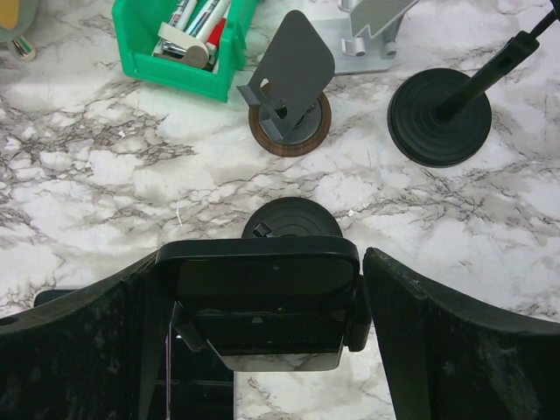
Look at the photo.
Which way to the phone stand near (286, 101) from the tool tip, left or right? right
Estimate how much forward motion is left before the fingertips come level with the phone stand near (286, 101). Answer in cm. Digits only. 20.0
